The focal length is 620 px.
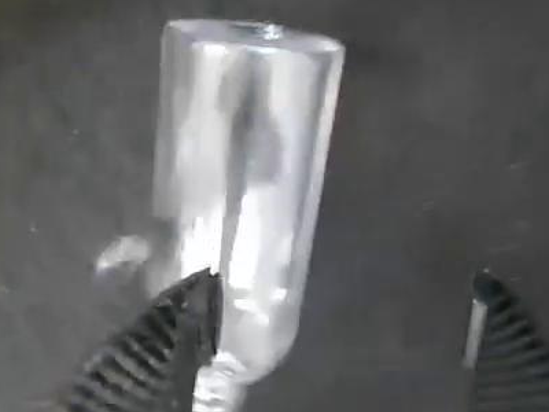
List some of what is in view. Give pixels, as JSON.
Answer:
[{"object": "clear uncapped bottle", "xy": [243, 197]}]

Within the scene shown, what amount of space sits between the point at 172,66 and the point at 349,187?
0.193 feet

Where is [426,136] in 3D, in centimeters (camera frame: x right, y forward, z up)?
(4.1, 17.0, 1.9)

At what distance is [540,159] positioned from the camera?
17.0cm

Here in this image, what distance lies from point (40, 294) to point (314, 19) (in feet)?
0.390

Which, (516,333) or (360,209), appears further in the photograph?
(360,209)

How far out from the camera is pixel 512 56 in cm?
16.0

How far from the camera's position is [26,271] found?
0.194 meters

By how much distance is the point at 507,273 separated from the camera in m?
0.184

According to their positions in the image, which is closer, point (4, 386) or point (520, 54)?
point (520, 54)

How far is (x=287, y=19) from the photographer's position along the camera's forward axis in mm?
160

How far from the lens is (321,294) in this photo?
191 mm

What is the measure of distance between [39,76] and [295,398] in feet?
0.418

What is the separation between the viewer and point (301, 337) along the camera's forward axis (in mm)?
198

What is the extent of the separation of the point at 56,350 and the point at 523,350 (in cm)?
15.4

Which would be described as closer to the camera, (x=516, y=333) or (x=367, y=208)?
(x=516, y=333)

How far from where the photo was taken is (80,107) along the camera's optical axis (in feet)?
0.568

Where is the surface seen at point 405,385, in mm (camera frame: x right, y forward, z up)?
(43, 202, -58)
